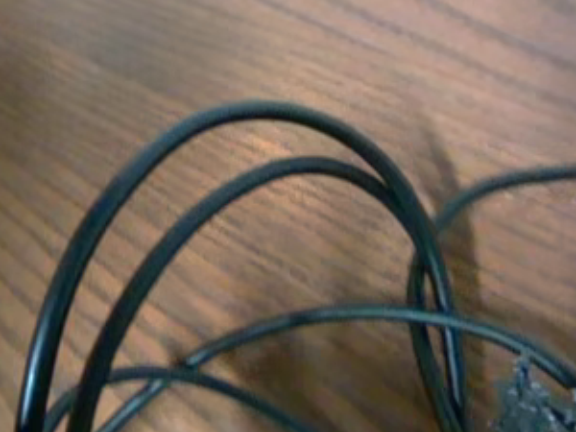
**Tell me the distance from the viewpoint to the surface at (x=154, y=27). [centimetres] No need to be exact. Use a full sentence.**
Looking through the camera, the surface at (x=154, y=27) is about 26 centimeters away.

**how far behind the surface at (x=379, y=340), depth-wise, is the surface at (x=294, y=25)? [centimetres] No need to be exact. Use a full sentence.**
Along the depth axis, the surface at (x=294, y=25) lies beyond the surface at (x=379, y=340) by 6 centimeters.

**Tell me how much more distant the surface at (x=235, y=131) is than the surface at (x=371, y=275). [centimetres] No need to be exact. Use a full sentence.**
The front-to-back separation from the surface at (x=371, y=275) back to the surface at (x=235, y=131) is 3 centimeters.

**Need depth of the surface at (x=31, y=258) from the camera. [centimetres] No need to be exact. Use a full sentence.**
The distance from the camera to the surface at (x=31, y=258) is 22 centimeters.

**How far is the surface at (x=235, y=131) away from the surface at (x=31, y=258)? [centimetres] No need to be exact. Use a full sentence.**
A straight line from the surface at (x=235, y=131) to the surface at (x=31, y=258) would be 9 centimeters long.

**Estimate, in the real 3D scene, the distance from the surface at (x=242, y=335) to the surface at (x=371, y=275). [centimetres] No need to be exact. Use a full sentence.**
The actual distance between the surface at (x=242, y=335) and the surface at (x=371, y=275) is close to 4 centimeters.

